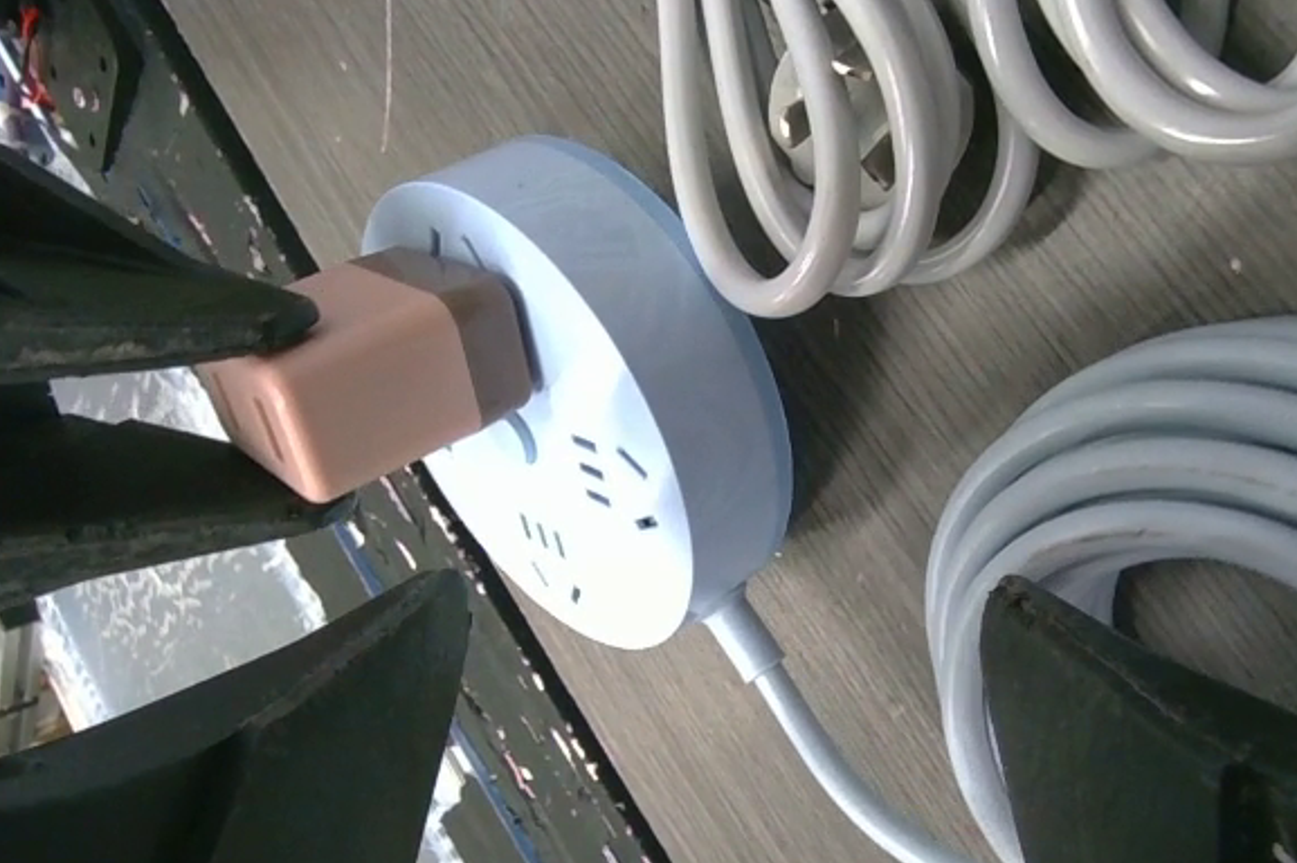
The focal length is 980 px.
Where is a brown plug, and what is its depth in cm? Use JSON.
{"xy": [407, 371], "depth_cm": 15.9}
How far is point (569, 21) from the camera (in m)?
0.235
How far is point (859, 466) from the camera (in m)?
0.214
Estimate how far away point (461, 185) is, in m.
0.171
